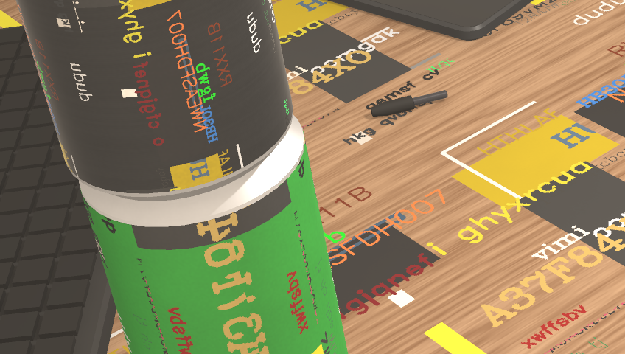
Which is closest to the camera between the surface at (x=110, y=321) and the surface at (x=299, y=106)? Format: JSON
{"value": "surface at (x=110, y=321)"}
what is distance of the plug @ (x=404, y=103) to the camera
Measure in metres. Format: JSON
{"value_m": 0.770}
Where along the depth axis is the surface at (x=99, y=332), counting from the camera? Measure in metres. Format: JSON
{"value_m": 0.647}
